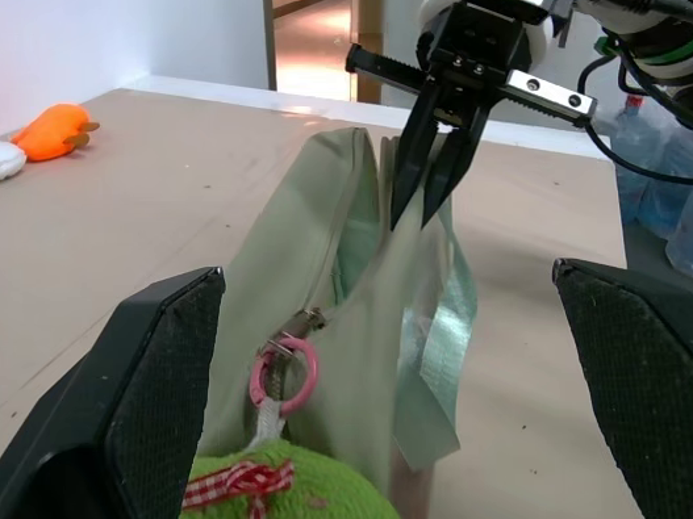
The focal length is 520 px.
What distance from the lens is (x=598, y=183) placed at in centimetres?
59.8

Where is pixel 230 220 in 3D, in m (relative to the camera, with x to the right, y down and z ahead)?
(-0.111, -0.039, 0.506)

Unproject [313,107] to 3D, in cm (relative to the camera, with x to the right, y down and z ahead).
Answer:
(-4.9, -23.5, 79.4)

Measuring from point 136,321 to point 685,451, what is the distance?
75mm

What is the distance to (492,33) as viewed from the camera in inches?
9.11

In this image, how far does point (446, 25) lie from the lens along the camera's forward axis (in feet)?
0.775

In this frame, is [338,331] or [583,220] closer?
[338,331]

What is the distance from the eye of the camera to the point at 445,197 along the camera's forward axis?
246 millimetres

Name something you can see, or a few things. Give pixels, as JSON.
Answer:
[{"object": "pink ring", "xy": [286, 373]}]

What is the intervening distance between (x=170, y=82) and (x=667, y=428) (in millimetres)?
931

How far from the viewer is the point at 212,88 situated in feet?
2.786

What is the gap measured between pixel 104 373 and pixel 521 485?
276 mm

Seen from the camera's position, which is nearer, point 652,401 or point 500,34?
point 652,401

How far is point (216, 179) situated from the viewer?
22.73 inches

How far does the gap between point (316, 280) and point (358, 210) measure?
1.58 inches

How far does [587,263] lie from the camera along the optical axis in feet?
0.311

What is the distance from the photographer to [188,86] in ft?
2.815

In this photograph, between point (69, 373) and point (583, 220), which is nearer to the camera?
point (69, 373)
